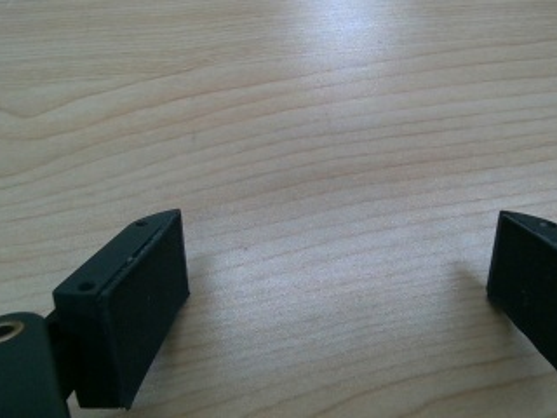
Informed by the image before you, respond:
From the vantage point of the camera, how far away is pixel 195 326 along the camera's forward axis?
100 millimetres

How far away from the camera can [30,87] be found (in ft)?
0.471

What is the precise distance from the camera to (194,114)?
0.134 meters

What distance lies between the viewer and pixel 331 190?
0.116 metres

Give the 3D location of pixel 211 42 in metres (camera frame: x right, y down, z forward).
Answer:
(-0.026, -0.065, 0.150)

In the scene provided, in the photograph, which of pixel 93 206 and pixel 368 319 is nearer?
pixel 368 319

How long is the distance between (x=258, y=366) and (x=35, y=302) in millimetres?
63

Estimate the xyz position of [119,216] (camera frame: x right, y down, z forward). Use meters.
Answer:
(-0.048, 0.002, 0.117)

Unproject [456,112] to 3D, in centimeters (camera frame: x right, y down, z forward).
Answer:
(6.2, -3.4, 12.7)

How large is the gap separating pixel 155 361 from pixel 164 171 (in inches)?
2.24

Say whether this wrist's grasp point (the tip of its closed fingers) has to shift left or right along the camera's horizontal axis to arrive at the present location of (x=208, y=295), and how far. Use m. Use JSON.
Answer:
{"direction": "left", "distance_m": 0.036}

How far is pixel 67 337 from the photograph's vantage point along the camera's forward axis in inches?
2.51

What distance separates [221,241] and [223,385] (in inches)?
1.51

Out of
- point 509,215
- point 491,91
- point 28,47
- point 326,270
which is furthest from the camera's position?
point 28,47

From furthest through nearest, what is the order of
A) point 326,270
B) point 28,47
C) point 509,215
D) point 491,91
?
point 28,47
point 491,91
point 326,270
point 509,215

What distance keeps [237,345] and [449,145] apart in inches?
3.57

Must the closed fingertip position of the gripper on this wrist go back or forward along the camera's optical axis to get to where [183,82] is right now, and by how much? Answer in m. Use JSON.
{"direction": "forward", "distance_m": 0.028}

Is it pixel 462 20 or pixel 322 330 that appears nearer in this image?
pixel 322 330

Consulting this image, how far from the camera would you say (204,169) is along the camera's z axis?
0.402 ft

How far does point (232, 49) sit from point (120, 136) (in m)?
0.054

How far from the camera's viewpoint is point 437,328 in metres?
0.095

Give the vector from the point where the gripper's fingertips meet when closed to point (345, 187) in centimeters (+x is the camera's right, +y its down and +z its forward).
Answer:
(0.3, -1.4, 0.4)

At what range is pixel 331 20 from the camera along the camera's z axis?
15.2 cm

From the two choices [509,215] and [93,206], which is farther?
[93,206]

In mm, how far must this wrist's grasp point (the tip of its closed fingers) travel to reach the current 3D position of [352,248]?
7

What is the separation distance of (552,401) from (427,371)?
0.030m

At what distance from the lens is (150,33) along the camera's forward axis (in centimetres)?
15.4
